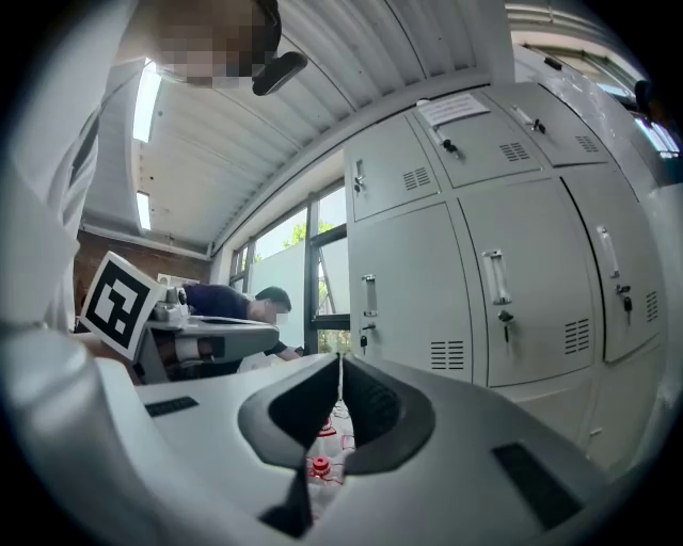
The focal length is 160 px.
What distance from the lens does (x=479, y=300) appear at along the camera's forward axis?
26.1 centimetres

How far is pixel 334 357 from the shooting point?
0.10m

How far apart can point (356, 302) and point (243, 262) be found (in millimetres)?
3189

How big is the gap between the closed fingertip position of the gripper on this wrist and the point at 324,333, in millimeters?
1578

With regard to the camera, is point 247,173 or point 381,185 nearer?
point 381,185

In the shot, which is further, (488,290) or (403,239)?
(403,239)

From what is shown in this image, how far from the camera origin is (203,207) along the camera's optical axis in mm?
2127

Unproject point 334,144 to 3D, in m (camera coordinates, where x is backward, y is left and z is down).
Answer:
(-1.361, 0.085, -1.282)

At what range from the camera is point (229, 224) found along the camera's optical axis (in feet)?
8.79

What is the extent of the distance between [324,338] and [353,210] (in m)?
1.39

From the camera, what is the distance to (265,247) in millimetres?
2488

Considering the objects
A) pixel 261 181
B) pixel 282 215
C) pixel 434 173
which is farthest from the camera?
pixel 282 215

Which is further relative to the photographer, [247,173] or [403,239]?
[247,173]

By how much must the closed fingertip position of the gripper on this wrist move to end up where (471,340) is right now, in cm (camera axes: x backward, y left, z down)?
(-14.9, -26.0, 8.2)

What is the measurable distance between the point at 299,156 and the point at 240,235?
6.300 feet

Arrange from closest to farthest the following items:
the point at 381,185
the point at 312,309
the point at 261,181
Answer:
1. the point at 381,185
2. the point at 312,309
3. the point at 261,181

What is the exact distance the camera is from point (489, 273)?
0.844 ft

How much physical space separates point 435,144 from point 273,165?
2.04 metres

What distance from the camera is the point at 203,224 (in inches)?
100.48

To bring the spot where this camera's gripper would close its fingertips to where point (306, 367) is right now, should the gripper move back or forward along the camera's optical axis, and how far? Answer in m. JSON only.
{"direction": "back", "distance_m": 0.025}

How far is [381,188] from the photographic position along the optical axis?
1.475 ft

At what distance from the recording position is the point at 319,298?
5.224 ft

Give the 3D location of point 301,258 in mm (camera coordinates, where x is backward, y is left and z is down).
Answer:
(-1842, 485, -163)

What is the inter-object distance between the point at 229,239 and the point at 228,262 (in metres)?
0.56

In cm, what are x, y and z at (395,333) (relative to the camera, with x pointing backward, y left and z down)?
(-35.0, -12.1, 14.1)

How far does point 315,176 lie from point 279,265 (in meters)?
1.22

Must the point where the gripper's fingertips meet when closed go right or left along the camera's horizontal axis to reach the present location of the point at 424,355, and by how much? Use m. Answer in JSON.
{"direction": "right", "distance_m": 0.181}
